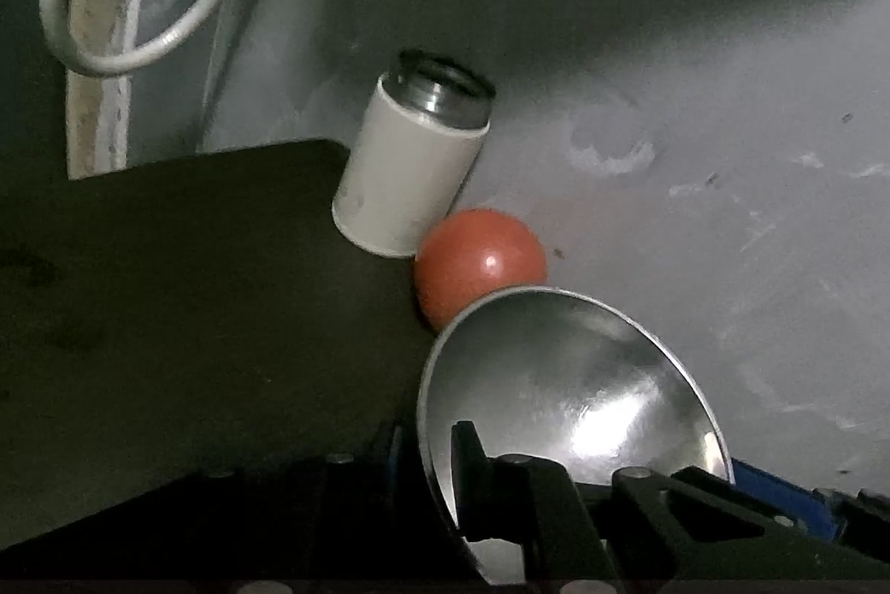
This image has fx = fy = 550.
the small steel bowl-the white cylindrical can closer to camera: The small steel bowl
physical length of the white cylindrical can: 12 centimetres
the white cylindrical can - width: 6 centimetres
